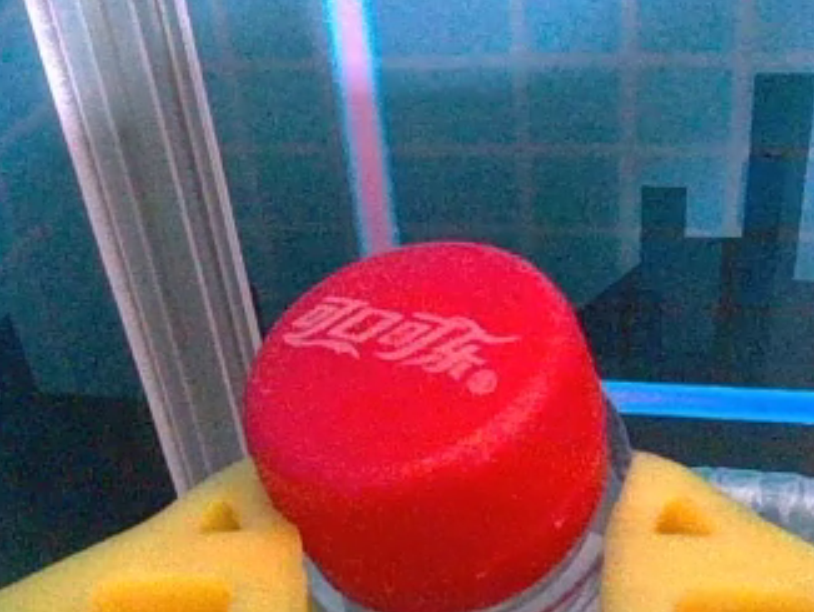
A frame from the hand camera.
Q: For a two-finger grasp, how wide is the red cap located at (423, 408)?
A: 2.9 centimetres, roughly.
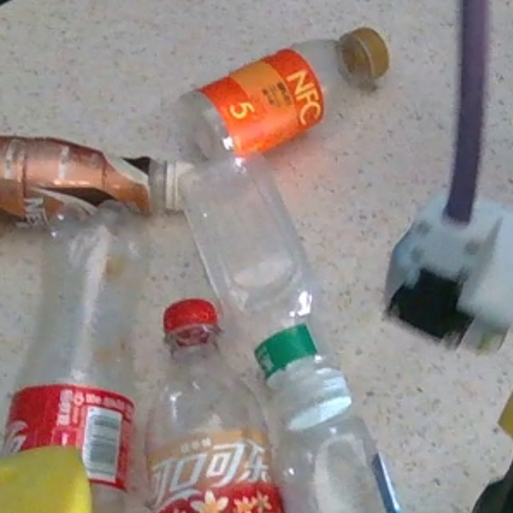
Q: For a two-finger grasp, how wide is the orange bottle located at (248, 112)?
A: 5.4 centimetres, roughly.
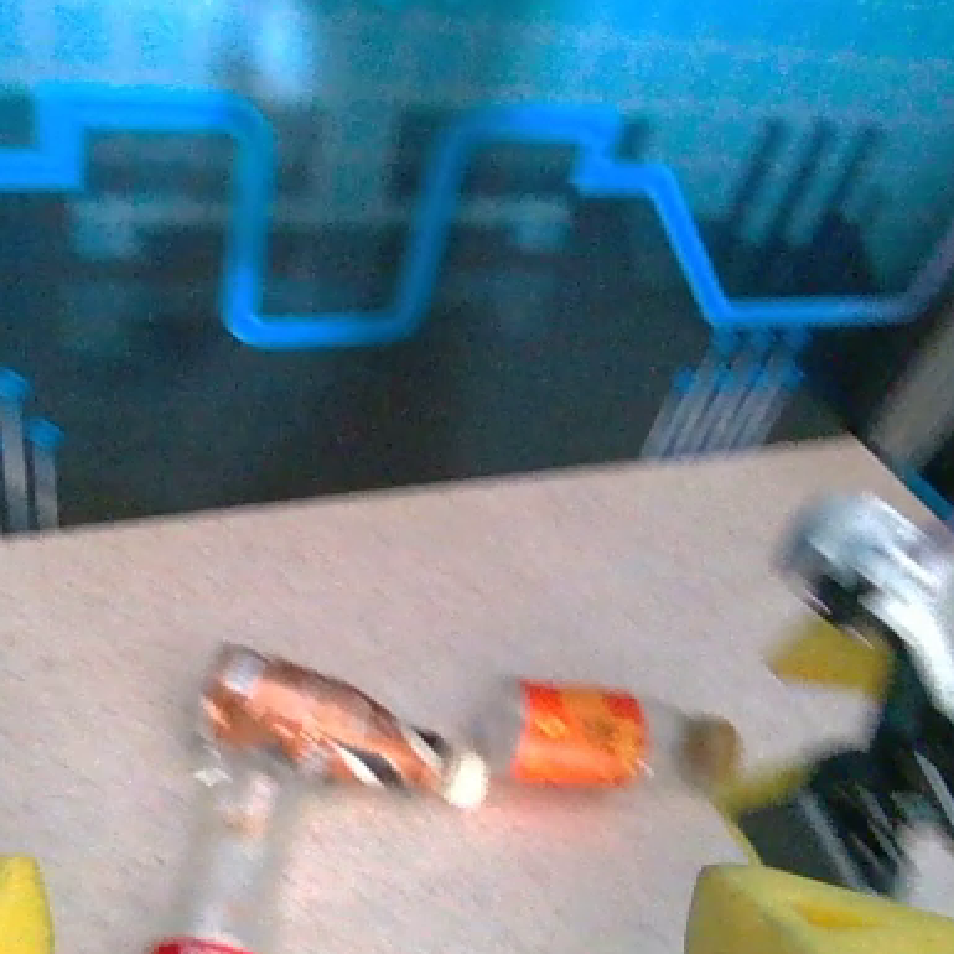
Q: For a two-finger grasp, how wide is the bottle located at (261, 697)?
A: 4.7 centimetres, roughly.
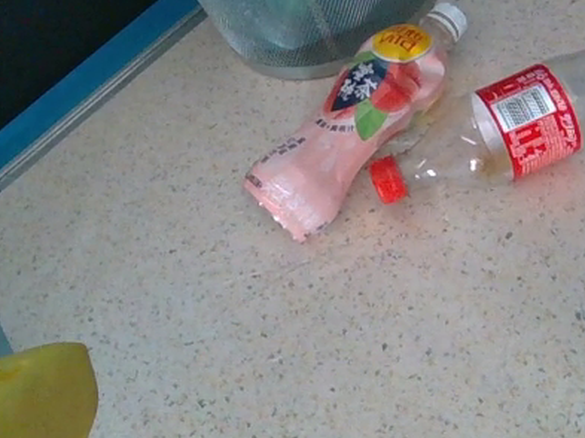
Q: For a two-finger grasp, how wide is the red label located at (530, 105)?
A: 4.6 centimetres, roughly.
